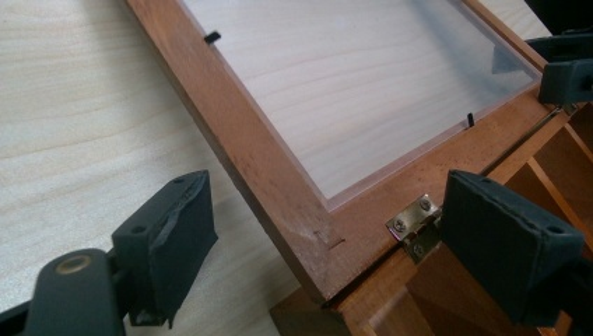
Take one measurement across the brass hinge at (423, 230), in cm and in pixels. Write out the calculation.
Actual size ≈ 1.3 cm
Opposite edges: (405, 208), (435, 244)
Size in pixels = sqrt((435 - 405)^2 + (244 - 208)^2) = 47 px
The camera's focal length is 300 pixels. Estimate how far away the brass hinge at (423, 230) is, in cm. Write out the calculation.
Depth = focal length * actual size / size in pixels = 300 * 1.3 / 47 = 8.3 cm
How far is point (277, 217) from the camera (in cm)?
8.3
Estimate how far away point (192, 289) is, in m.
0.110
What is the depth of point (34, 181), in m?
0.103
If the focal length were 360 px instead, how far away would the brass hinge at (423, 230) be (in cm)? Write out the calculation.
Depth = focal length * actual size / size in pixels = 360 * 1.3 / 47 = 10.0 cm
